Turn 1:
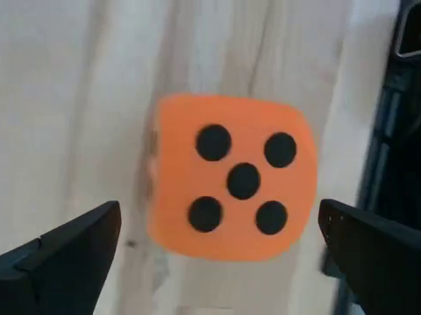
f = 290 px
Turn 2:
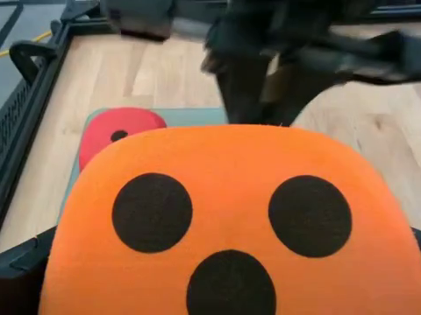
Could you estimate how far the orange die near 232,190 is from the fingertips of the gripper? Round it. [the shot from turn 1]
2 centimetres
